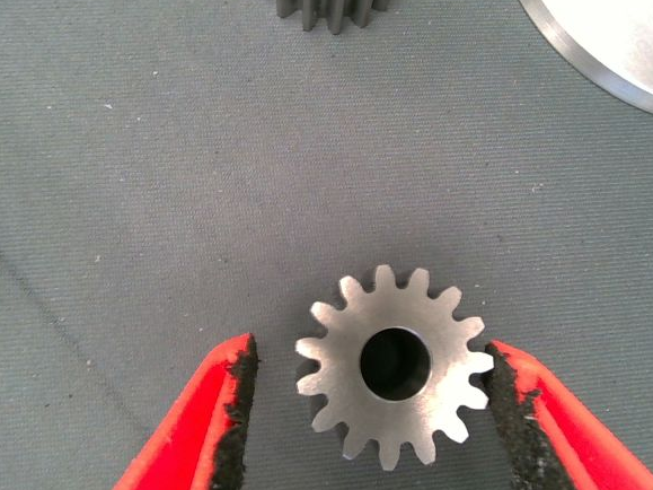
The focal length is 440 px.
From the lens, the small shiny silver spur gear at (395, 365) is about 93 mm away.
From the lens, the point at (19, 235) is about 113 mm away.
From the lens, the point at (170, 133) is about 119 mm away.
